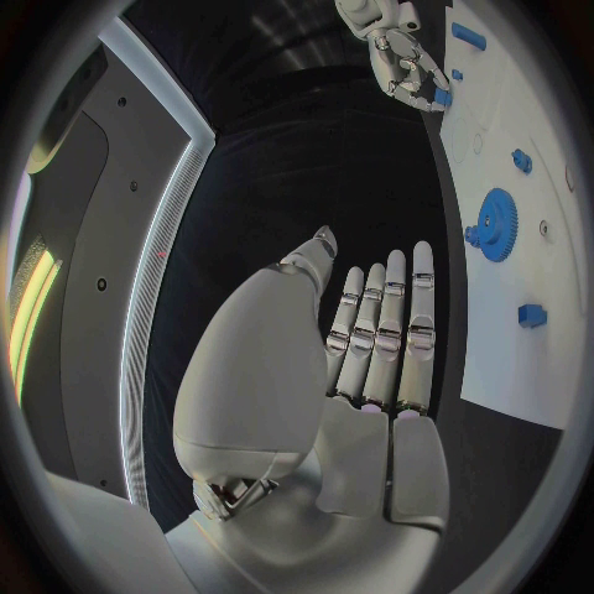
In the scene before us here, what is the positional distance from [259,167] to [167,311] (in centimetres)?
94.2

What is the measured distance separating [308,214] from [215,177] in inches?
34.96

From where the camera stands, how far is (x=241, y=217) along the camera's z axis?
81.5cm

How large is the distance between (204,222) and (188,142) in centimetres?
83.8

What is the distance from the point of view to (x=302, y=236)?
658mm

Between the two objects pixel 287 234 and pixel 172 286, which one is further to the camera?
pixel 172 286

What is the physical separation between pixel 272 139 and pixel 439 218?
101.2cm

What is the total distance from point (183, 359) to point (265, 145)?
3.774ft

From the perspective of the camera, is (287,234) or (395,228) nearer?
(395,228)

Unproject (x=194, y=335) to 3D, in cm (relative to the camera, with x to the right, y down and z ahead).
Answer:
(-54.7, 15.9, 76.3)

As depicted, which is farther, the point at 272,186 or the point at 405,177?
the point at 272,186

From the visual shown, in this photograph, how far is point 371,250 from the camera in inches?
21.55

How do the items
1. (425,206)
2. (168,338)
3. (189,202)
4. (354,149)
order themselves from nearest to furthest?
(425,206)
(354,149)
(168,338)
(189,202)

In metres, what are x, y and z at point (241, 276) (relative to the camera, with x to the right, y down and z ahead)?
(-0.262, -0.076, 0.724)

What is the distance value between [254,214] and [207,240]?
13.50 inches

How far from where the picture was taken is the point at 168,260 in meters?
1.046

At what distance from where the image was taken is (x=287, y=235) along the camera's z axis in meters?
0.682

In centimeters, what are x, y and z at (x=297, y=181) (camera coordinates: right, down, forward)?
(-1.4, -44.9, 73.6)

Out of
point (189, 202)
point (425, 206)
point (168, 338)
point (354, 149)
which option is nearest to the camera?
point (425, 206)

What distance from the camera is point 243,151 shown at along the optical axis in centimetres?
99.5

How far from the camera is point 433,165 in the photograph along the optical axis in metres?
0.513

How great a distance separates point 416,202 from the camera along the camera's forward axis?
0.515m

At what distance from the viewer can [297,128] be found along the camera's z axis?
84.5 cm
